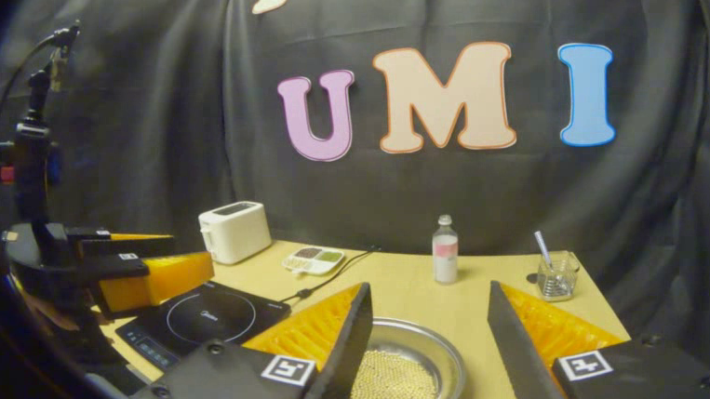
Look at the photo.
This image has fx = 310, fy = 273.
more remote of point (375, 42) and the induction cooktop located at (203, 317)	point (375, 42)
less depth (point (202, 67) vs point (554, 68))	point (554, 68)
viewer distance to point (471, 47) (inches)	26
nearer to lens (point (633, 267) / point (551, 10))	point (551, 10)
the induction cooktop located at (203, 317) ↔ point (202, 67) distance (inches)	38
